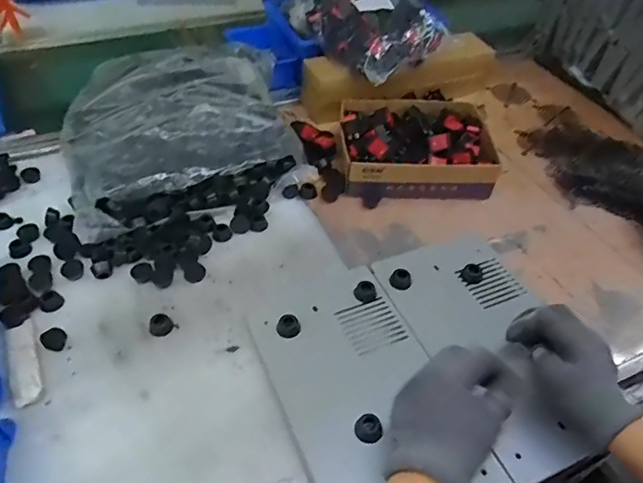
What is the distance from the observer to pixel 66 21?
3.173 ft

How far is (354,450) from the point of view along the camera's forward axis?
44.7 centimetres

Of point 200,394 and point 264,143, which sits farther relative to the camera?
point 264,143

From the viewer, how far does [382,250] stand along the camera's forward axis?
2.103 ft

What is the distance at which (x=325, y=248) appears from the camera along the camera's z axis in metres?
0.620

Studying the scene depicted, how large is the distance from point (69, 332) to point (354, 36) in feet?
1.792

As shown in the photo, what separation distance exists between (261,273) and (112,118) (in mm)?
320

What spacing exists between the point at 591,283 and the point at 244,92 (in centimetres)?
53.7

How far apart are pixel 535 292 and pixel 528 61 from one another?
0.514 m

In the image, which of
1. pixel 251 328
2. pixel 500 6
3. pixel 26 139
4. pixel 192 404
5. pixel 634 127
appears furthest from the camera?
pixel 500 6

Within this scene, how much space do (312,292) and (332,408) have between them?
0.135 m

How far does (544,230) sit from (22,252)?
25.98 inches

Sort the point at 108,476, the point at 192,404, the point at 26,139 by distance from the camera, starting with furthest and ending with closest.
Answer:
the point at 26,139 → the point at 192,404 → the point at 108,476

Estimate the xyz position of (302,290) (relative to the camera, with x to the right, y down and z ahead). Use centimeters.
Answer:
(-2.1, 5.5, 56.5)

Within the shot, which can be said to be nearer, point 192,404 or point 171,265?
point 192,404

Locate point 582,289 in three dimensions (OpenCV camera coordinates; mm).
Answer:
(316, 58, 608)

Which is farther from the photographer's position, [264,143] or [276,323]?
[264,143]

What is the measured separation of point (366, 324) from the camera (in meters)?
0.532

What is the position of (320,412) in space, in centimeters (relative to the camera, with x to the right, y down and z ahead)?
(-0.1, 16.1, 47.2)

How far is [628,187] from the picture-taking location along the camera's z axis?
0.719 meters

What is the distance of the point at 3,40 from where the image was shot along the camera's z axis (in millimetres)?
961

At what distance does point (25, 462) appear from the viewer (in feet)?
1.445

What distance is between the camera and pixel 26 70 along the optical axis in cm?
91.3
